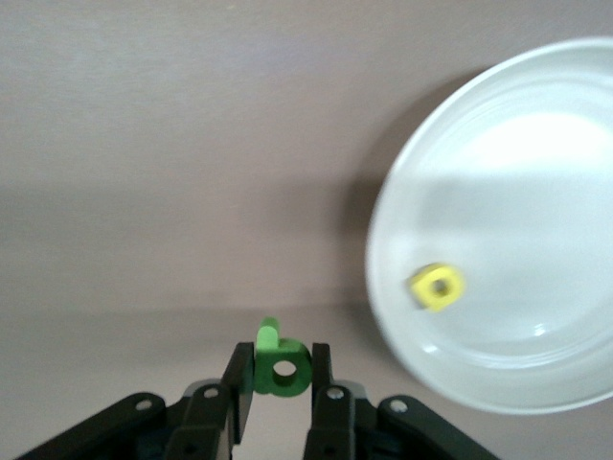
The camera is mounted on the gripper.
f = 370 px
Estimate the camera's range to pixel column 460, row 295.
A. 142 mm
B. 95 mm
C. 214 mm
D. 322 mm
Answer:
C
Estimate the camera's range to pixel column 500, row 238.
A. 366 mm
B. 208 mm
C. 119 mm
Answer:
B
Estimate the camera's range to pixel column 335, row 265.
A. 907 mm
B. 215 mm
C. 442 mm
Answer:
B
Estimate the camera's range to pixel column 429, row 320.
A. 216 mm
B. 99 mm
C. 45 mm
Answer:
A
